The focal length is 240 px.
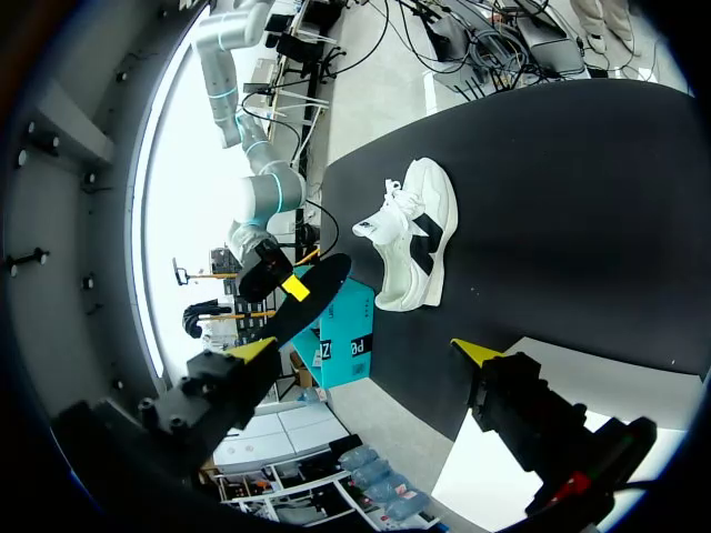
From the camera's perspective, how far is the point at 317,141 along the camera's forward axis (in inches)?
117.96

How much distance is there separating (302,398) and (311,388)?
0.215 m

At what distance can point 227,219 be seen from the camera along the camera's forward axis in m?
2.808

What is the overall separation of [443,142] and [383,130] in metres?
1.604

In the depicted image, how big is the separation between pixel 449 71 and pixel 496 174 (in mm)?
876

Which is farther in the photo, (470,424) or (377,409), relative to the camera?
(377,409)

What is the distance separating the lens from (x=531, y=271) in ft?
0.912

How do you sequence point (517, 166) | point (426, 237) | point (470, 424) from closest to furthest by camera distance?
1. point (470, 424)
2. point (517, 166)
3. point (426, 237)

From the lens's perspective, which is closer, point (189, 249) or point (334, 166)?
point (334, 166)

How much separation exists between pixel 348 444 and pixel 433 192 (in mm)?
3038

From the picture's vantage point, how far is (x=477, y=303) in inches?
14.34

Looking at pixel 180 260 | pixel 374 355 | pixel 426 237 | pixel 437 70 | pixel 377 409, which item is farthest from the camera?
pixel 180 260

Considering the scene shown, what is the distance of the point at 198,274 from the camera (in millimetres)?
2093

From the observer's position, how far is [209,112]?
2331 mm

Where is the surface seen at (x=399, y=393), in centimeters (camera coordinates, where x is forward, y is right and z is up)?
(54.7, 10.2, -35.5)

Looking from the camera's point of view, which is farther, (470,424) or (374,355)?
(374,355)

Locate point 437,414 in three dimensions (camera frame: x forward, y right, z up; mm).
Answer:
(431, 174, -353)

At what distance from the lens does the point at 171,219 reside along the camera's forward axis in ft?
7.769

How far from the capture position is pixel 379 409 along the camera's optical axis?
1.962 metres

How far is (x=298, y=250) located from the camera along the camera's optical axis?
3398mm

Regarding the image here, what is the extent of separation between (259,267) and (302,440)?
3070mm

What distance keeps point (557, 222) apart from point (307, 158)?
3608mm

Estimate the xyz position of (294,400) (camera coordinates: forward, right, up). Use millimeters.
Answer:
(2969, -994, -2100)
